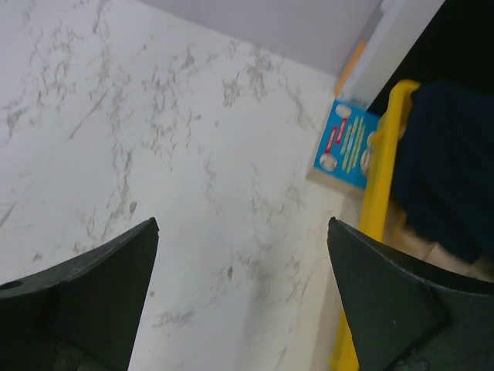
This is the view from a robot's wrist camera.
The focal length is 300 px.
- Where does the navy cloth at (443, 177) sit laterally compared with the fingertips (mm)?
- right 183 millimeters
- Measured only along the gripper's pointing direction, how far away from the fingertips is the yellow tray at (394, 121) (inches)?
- 7.1 inches
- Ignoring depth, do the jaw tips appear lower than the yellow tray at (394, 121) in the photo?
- yes
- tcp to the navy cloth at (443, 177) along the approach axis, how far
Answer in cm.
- 10.0 centimeters
